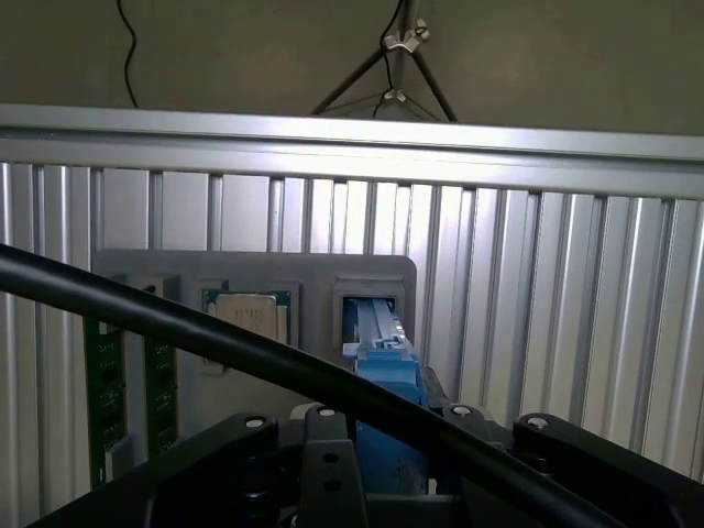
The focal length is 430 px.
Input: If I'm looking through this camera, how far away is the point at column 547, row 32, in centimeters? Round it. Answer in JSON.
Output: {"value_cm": 109}
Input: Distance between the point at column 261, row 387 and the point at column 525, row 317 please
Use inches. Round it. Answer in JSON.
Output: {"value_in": 7}
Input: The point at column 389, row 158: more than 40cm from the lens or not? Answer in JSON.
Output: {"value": false}
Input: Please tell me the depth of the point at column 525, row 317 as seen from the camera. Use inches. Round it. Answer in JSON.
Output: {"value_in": 11}
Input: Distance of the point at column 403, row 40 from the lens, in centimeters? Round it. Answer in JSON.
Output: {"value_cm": 71}
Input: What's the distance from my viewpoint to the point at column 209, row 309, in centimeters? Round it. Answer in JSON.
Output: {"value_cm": 26}
